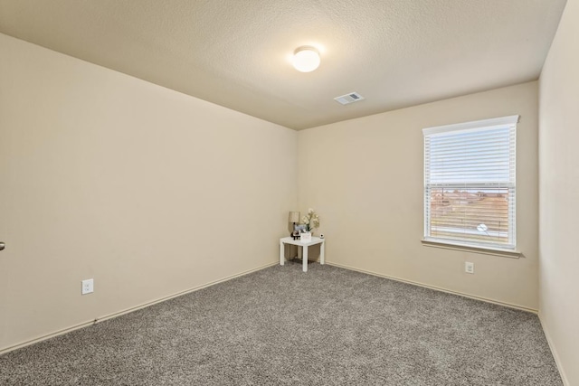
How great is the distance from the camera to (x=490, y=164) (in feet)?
9.53

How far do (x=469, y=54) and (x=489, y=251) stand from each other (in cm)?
201

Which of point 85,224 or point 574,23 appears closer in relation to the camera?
point 574,23

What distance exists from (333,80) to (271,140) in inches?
69.3

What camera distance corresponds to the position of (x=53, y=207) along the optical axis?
7.14 ft

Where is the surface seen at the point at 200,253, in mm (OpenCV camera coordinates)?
(-1088, 740, 3281)

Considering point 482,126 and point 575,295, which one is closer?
point 575,295

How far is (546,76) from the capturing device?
7.14 ft

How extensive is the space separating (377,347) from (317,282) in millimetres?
1493

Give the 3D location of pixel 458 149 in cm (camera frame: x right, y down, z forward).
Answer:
(197, -51, 313)

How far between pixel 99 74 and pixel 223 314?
2.48 metres

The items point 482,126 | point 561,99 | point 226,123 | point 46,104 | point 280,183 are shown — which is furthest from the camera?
point 280,183

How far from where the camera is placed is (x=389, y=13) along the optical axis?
5.57 ft

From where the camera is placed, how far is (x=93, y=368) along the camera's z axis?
5.81ft

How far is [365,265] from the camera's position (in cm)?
392

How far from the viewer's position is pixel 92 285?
2.39 m

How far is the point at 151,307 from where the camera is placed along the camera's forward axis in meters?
2.71

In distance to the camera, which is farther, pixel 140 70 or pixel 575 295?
pixel 140 70

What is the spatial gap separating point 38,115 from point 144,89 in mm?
911

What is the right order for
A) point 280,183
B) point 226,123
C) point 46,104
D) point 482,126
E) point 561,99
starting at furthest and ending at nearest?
point 280,183, point 226,123, point 482,126, point 46,104, point 561,99

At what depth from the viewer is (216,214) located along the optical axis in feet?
11.4

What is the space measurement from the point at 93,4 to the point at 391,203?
3.53 m

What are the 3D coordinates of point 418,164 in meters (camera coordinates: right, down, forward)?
(1.64, -0.36, 3.42)
